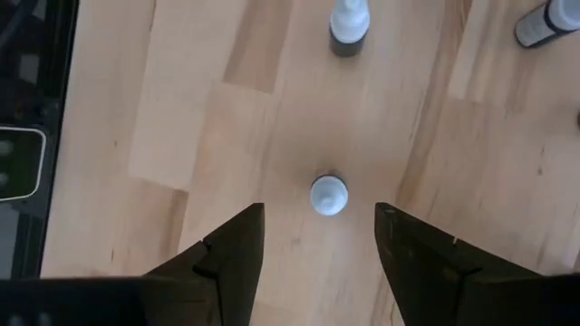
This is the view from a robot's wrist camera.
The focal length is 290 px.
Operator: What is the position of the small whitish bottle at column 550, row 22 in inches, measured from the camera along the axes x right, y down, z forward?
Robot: (4.5, -2.5, 5.1)
